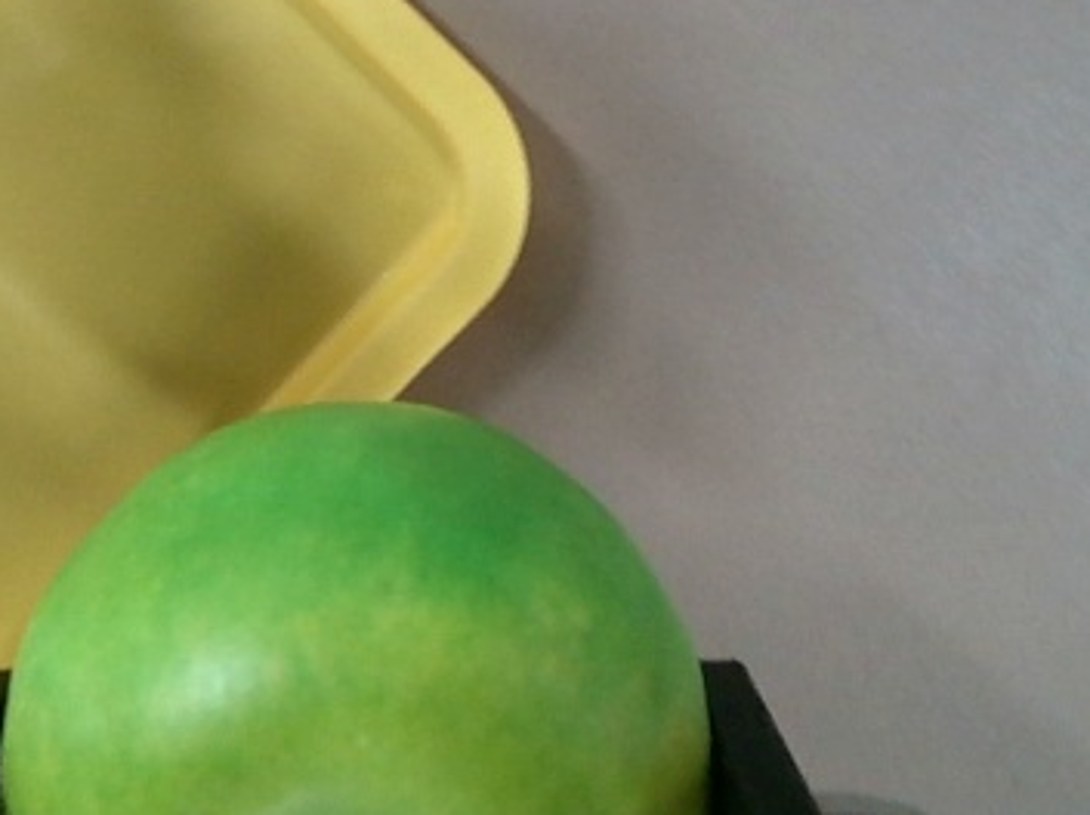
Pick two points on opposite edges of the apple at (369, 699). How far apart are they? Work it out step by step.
Real span ~ 7.3 cm
Edge pixels: (10, 699), (702, 699)
Span in pixels = 702 - 10 = 692 px
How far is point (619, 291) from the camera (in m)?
0.287
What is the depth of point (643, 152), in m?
0.282
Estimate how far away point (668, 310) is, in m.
0.285
